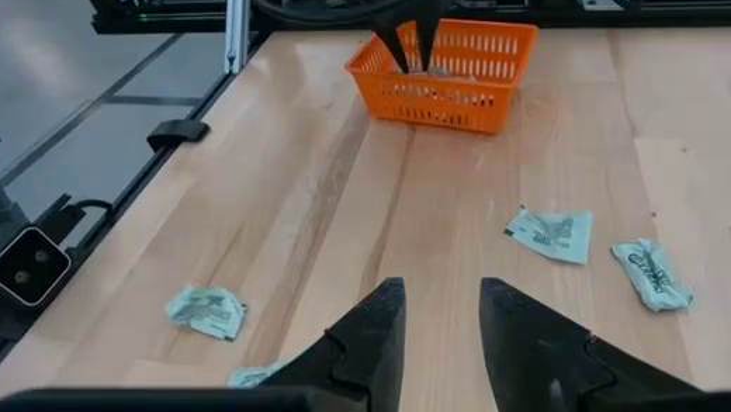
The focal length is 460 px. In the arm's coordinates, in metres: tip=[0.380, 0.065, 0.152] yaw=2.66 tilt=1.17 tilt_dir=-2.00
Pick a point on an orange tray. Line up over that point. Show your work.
Orange tray: pixel (482, 48)
Where the gripper would land: below the image
Gap right in the image ≈ 0.059 m
Gap up in the image ≈ 0.377 m
Image right, in the arm's axes = (cos(yaw), sin(yaw)) = (cos(2.66), sin(2.66)) = (-0.886, 0.463)
Image up, in the arm's axes = (-sin(yaw), cos(yaw)) = (-0.463, -0.886)
Move = gap right × image right + gap up × image up = 0.059 × (-0.886, 0.463) + 0.377 × (-0.463, -0.886) = (-0.227, -0.307) m
New position = tip + move = (0.380, 0.065) + (-0.227, -0.307) = (0.153, -0.242) m
Length of the move = √((-0.227)² + (-0.307)²) = 0.382 m
Lined up before the move (within 0.02 m)? 0.382 ≥ 0.02, so no
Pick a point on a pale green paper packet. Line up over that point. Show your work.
Pale green paper packet: pixel (641, 255)
Where the gripper would land: below the image
Gap right in the image ≈ 0.132 m
Gap up in the image ≈ 0.133 m
Image right, in the arm's axes = (cos(yaw), sin(yaw)) = (cos(2.66), sin(2.66)) = (-0.886, 0.463)
Image up, in the arm's axes = (-sin(yaw), cos(yaw)) = (-0.463, -0.886)
Move = gap right × image right + gap up × image up = 0.132 × (-0.886, 0.463) + 0.133 × (-0.463, -0.886) = (-0.179, -0.057) m
New position = tip + move = (0.380, 0.065) + (-0.179, -0.057) = (0.201, 0.008) m
Length of the move = √((-0.179)² + (-0.057)²) = 0.188 m
Lined up before the move (within 0.02 m)? 0.188 ≥ 0.02, so no
